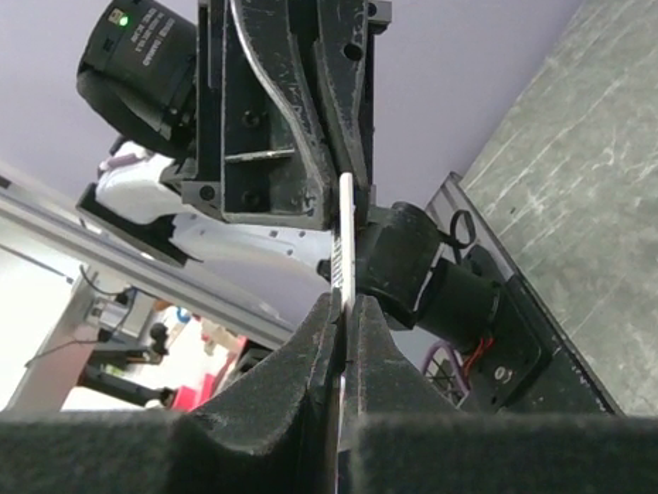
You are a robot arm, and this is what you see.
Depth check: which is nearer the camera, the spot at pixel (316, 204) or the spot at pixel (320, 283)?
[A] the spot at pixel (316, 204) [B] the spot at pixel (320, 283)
A
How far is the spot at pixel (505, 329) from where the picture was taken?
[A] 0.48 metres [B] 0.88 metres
A
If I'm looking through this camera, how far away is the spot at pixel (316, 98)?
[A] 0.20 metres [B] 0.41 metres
A
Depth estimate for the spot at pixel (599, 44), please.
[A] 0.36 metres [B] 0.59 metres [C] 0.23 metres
B
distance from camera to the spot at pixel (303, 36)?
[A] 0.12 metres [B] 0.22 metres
B
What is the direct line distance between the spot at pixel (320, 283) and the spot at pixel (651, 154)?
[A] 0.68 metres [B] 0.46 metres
B
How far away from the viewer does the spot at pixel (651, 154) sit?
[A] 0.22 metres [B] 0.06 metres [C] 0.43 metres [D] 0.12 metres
C
